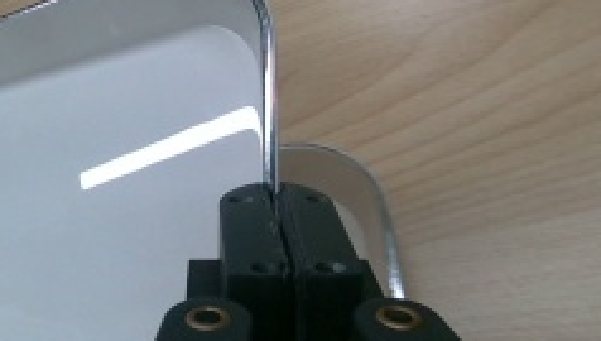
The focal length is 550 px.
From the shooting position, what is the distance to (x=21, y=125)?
169 millimetres

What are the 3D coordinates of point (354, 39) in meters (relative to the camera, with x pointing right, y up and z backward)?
(0.020, 0.051, -0.223)

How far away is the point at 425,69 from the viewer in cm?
20.5

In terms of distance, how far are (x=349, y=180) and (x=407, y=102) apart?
0.120ft

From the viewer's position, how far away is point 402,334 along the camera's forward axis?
0.222 feet

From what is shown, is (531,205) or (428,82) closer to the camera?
(531,205)

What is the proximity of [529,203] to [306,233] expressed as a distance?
106 mm

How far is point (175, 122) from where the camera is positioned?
14.9cm

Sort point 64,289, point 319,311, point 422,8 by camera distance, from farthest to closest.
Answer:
point 422,8 > point 64,289 > point 319,311

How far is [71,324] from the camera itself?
13.5 cm

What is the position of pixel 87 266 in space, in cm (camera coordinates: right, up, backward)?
(-5.8, -2.6, -14.2)

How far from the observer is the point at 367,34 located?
0.731 feet

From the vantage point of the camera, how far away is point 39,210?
15.6 cm

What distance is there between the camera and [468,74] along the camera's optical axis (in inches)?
7.80

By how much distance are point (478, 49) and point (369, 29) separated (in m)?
0.043

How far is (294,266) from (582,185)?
118 mm

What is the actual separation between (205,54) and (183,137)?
1.04 inches

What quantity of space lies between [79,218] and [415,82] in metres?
0.124

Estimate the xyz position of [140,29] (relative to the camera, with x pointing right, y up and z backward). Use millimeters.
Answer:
(-48, 42, -161)

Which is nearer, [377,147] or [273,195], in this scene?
[273,195]

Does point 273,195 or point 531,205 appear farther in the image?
point 531,205

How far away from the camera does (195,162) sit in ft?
0.453

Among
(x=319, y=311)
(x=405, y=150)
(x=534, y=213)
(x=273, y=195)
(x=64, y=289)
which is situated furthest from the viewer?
(x=405, y=150)
